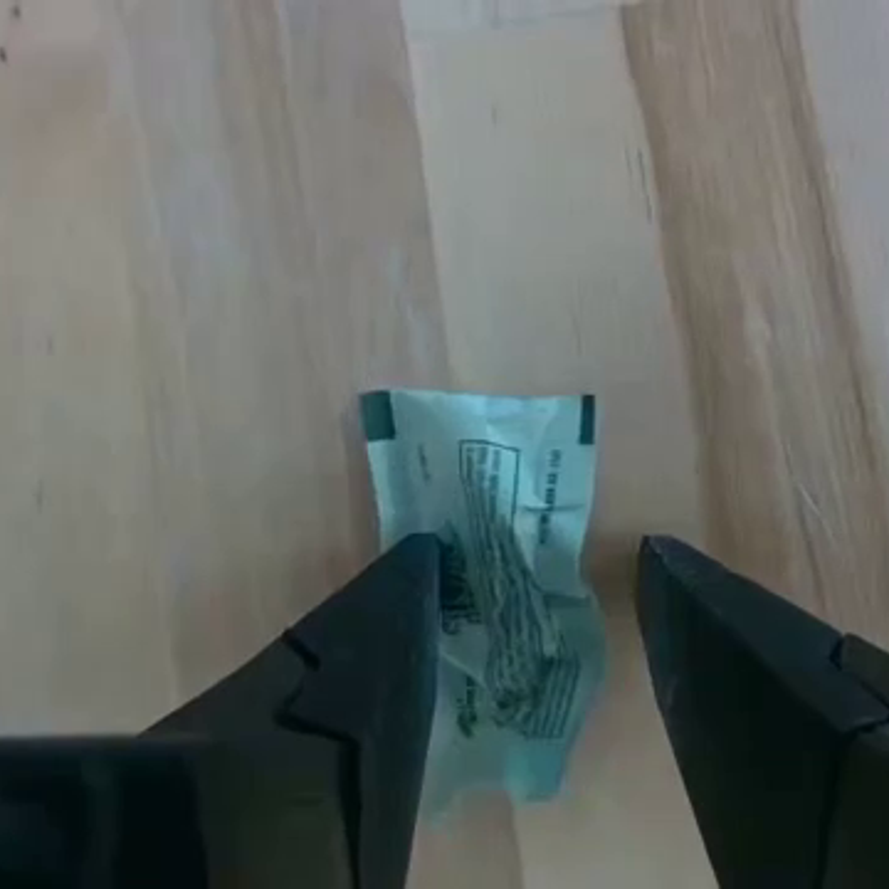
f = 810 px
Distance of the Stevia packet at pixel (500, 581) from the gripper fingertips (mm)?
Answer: about 12 millimeters
